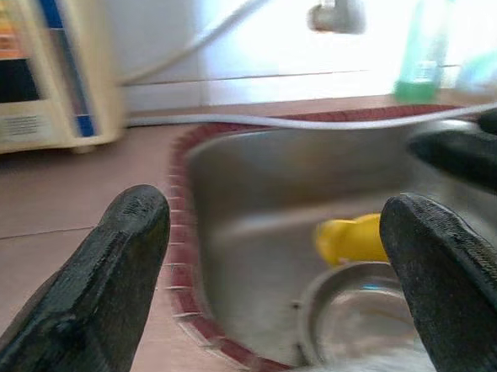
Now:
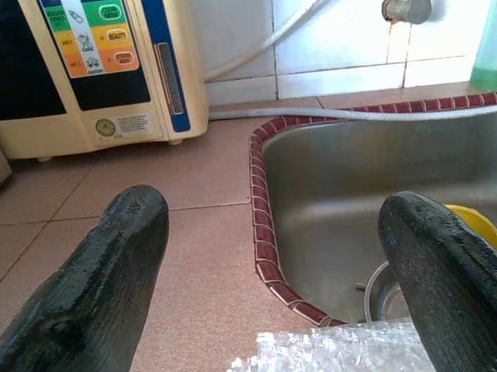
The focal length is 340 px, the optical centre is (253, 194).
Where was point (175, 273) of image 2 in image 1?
hidden
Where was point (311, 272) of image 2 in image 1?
[243, 292]
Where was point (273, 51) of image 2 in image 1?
[198, 55]
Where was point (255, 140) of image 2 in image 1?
[178, 148]
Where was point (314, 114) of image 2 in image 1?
[243, 121]
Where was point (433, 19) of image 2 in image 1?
[357, 32]
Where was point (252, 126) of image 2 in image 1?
[175, 133]
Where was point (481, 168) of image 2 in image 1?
[407, 178]
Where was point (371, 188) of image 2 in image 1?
[304, 199]
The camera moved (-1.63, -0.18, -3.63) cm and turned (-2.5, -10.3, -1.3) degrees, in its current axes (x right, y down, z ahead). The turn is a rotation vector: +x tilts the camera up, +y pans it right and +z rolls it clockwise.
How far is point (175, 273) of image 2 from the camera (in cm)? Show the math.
In image 1: hidden, so can't triangulate
Depth ≈ 23.5 cm
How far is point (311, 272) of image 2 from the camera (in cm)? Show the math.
In image 1: (243, 292)
Lens distortion: small
Corrected for the turn = (243, 292) rotated by (2.5, 10.3, 1.3) degrees = (302, 277)
Parallax in x = 302 − 311 = -9 px, too small to triangulate
Depth ≈ 41.5 cm
